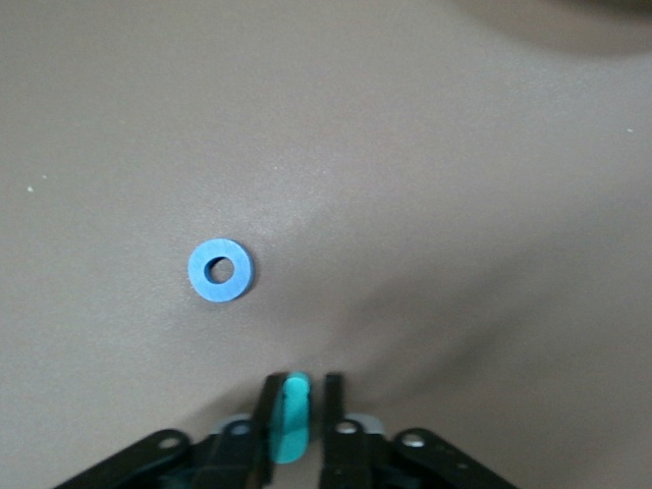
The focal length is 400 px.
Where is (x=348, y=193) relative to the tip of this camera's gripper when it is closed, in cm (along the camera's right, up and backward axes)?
(1.9, 8.6, 0.0)

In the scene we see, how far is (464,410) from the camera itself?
0.161m

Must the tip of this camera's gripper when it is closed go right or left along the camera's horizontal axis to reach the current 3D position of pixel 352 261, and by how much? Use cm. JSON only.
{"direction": "right", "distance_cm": 2.0}

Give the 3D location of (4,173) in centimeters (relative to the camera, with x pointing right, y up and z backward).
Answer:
(-13.4, 3.1, -16.2)

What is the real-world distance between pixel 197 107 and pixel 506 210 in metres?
0.137

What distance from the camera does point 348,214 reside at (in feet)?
0.538

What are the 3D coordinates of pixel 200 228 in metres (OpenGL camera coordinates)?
(-0.053, 0.008, -0.162)

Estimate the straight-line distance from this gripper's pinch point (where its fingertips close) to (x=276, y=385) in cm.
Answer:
1.9

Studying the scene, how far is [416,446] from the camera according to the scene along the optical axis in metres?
0.106

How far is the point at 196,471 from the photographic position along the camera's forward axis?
10.5cm

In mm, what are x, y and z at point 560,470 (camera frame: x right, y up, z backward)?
(95, -91, -160)

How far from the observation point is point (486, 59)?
0.556 ft

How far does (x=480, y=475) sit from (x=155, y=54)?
0.190m

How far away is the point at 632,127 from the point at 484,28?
0.253ft

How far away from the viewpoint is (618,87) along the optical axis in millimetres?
170

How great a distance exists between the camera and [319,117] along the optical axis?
16.6cm

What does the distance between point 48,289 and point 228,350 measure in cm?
7.8

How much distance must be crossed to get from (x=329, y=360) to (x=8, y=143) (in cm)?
16.0

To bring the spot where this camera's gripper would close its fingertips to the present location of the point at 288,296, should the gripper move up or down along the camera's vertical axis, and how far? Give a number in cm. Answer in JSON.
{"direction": "up", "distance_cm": 4.3}

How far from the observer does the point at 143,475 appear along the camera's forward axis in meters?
0.097

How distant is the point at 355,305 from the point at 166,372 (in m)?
0.081

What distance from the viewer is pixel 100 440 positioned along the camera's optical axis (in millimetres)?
157
